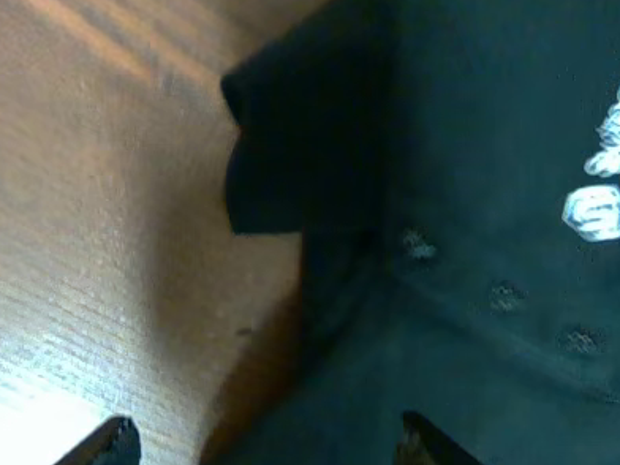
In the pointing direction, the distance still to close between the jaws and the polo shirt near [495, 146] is 11.2 centimetres.
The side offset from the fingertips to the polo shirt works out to 8.7 centimetres to the right.
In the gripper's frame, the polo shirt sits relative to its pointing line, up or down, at 2.8 centimetres up.
